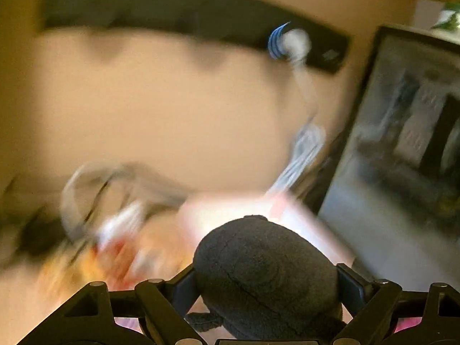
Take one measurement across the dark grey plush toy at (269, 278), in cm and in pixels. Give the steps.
Physical size: about 6.7 cm
Endpoints: (194, 273), (338, 283)
Apparent size = sqrt((338 - 194)^2 + (283 - 273)^2) = 144 px
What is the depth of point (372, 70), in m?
0.41
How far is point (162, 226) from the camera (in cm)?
37.7
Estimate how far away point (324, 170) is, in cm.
52.4
